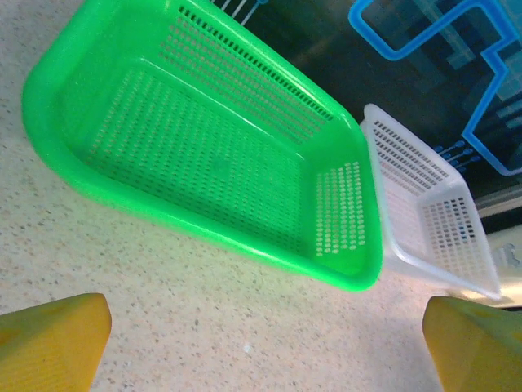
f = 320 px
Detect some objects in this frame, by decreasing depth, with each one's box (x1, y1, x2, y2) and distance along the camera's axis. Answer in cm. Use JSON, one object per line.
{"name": "white plastic basket", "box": [361, 105, 500, 299], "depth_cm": 66.1}
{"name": "green plastic basket", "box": [23, 0, 383, 291], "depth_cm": 37.9}

